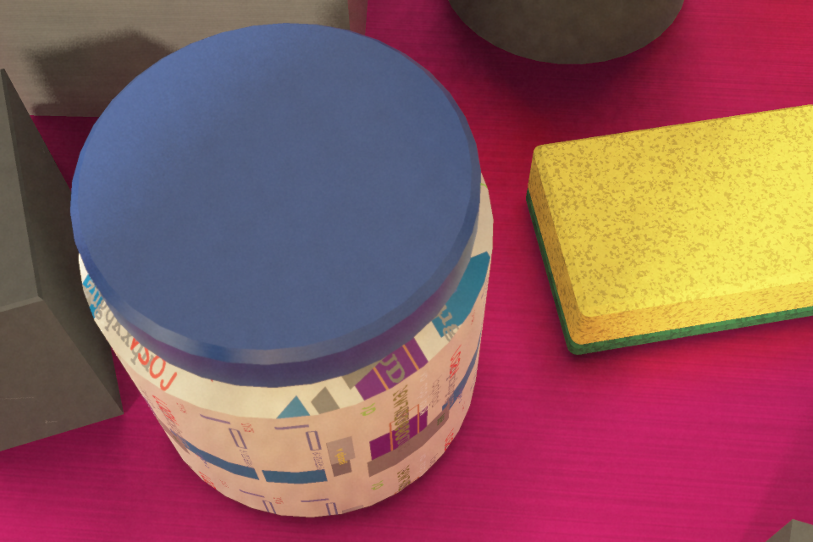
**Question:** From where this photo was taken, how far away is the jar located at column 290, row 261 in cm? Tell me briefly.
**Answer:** Approximately 19.1 cm.

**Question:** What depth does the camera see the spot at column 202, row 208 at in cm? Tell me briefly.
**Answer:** Roughly 19.7 cm.

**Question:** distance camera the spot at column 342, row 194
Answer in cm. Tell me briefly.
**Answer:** Maybe 19.8 cm.

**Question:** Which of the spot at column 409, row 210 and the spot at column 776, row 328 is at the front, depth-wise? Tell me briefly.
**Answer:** Pretty sure it's the spot at column 409, row 210.

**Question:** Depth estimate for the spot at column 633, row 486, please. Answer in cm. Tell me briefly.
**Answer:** Estimated at 26.7 cm.

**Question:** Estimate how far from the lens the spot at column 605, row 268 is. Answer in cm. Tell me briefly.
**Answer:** 26.9 cm or so.

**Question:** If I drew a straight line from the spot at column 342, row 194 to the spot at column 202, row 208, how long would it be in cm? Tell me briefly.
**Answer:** About 2.7 cm.

